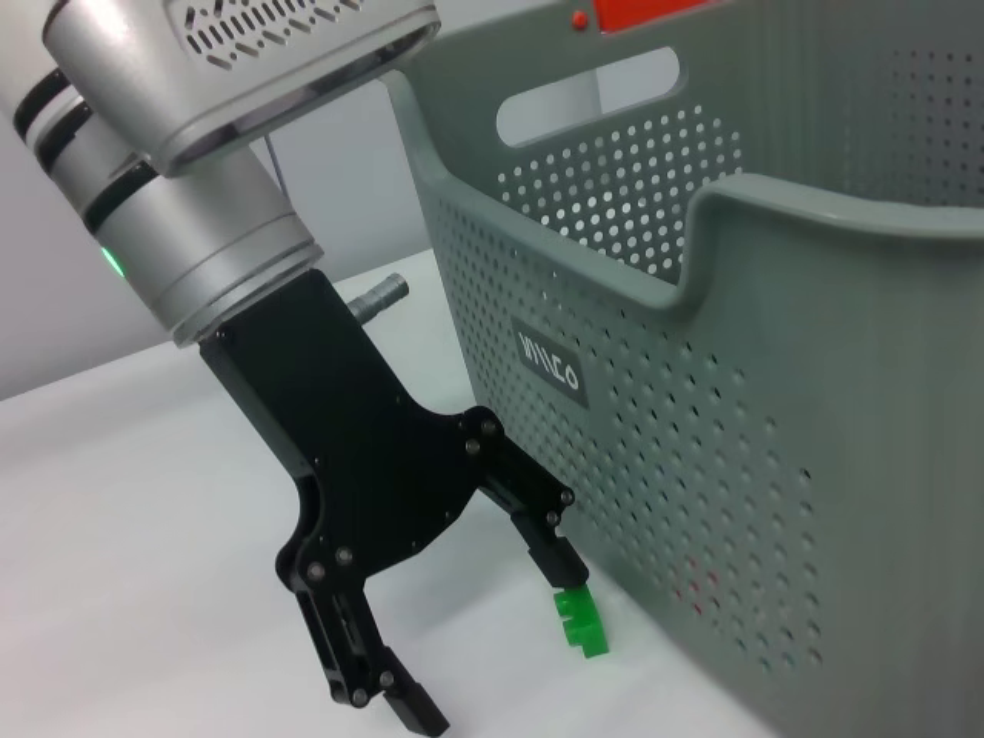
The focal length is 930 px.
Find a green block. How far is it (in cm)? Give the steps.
Location: (581, 620)
Endpoints: (572, 591), (592, 657)
Span in pixels = sqrt((592 - 572)^2 + (657 - 591)^2) = 69 px
Physical span: about 2.5 cm
Distance from the camera = focal length * physical span / span in pixels = 930 * 2.5 / 69 = 33.7 cm
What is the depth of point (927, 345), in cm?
17.5
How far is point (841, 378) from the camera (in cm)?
19.6
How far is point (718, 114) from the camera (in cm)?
52.0
